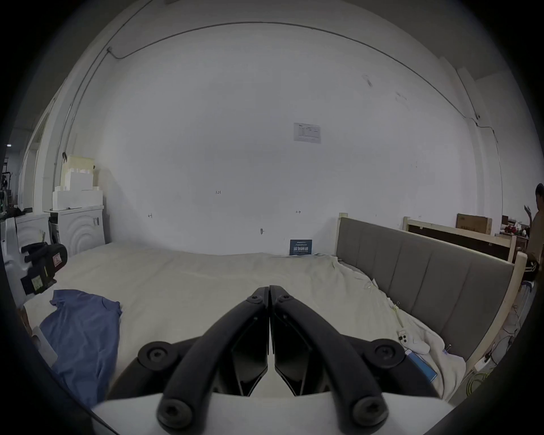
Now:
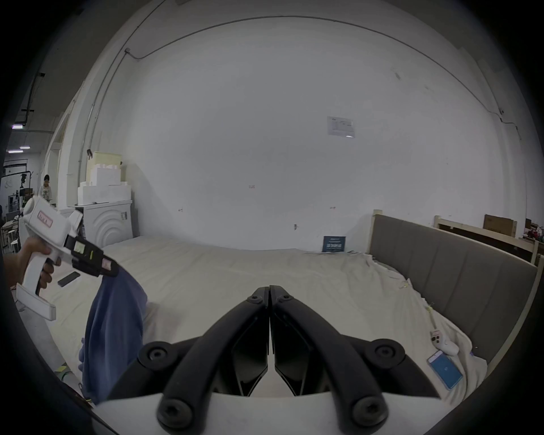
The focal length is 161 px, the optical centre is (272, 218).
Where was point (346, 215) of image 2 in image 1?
[312, 219]
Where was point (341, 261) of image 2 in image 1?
[307, 264]
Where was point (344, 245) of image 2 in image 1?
[310, 248]
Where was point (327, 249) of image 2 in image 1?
[293, 252]
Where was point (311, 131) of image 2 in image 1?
[278, 137]
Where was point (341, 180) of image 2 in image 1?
[307, 185]
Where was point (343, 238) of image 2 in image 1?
[310, 241]
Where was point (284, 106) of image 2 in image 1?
[252, 112]
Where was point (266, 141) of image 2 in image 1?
[234, 147]
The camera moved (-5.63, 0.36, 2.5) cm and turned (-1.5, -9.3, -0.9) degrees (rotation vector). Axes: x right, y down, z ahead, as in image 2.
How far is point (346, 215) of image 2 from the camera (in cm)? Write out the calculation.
Same point in image 1: (312, 219)
Lens distortion: too large to triangulate
Estimated depth ≈ 114.1 cm
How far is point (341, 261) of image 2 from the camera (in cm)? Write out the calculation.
Same point in image 1: (307, 264)
Lens distortion: too large to triangulate
Estimated depth ≈ 92.6 cm
